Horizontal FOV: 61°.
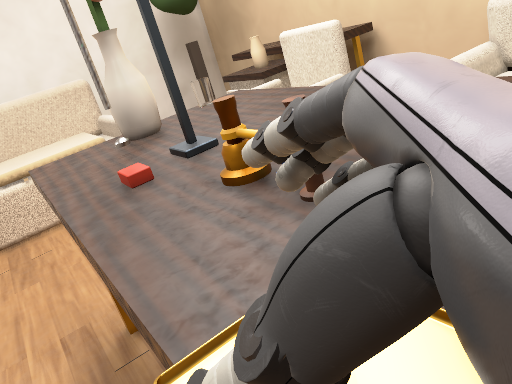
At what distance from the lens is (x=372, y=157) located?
10.4cm

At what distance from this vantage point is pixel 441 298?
6.9 cm

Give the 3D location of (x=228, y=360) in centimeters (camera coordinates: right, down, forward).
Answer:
(-0.7, 4.2, 10.9)

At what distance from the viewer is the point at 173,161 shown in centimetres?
115.6

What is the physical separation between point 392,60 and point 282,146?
0.072 m

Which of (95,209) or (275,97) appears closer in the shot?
(95,209)

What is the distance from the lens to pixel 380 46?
3.309m

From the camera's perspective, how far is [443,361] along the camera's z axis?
0.337m

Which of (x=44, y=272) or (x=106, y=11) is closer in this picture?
(x=44, y=272)

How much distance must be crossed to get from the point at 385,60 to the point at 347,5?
3.645 meters

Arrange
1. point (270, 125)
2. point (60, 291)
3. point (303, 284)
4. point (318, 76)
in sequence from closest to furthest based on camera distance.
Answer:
point (303, 284)
point (270, 125)
point (60, 291)
point (318, 76)

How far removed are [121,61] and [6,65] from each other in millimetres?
3502

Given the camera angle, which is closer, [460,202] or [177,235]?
[460,202]

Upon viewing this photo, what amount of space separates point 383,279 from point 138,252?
0.653 meters

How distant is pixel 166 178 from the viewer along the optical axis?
40.45 inches

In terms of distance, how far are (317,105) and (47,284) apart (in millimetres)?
2721

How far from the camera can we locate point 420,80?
92 millimetres

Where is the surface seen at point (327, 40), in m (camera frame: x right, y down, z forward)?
(0.441, -0.935, 2.701)

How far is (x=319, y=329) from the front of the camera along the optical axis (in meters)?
0.084

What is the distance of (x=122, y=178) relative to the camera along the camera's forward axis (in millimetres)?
1063

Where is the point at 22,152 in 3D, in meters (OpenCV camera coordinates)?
(-2.126, -0.360, 3.986)

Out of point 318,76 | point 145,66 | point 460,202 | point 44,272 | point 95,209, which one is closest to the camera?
point 460,202

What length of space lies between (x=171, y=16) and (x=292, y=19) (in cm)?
176.6
